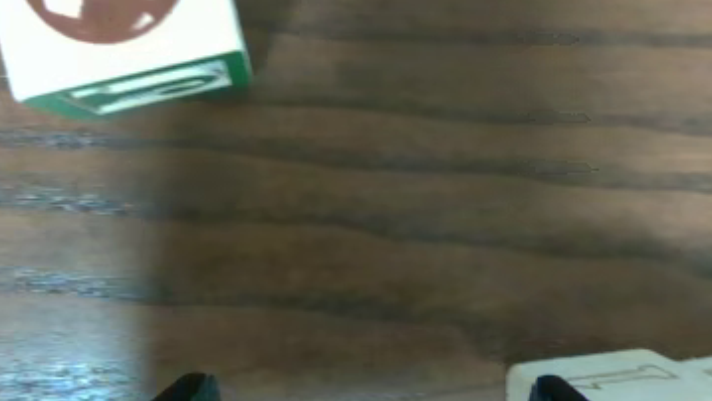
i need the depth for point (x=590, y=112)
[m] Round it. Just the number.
0.12
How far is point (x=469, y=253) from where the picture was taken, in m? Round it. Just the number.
0.12
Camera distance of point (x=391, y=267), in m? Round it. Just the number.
0.12
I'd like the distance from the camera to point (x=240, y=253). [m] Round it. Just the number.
0.11
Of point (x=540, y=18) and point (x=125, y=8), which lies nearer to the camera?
point (x=125, y=8)
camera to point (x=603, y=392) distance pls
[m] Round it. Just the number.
0.10
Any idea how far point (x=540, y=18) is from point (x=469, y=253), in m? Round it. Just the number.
0.05
